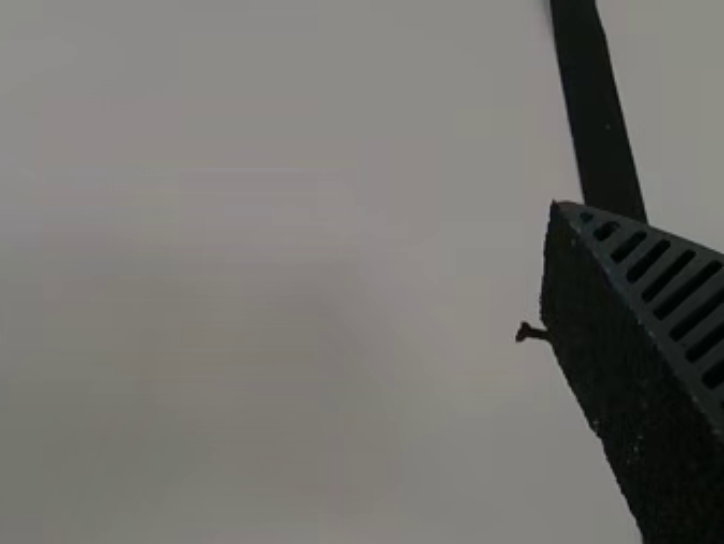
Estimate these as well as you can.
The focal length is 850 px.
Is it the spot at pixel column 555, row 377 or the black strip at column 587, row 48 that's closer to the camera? the spot at pixel column 555, row 377
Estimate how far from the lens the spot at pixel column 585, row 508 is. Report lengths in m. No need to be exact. approx. 0.27 m
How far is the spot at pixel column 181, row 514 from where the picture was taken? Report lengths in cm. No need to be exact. approx. 26 cm
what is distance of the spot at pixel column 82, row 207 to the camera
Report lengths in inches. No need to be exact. approx. 13 in
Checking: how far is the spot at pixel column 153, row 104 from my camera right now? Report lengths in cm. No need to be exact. approx. 36 cm
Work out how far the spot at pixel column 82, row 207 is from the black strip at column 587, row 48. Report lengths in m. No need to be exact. approx. 0.24 m
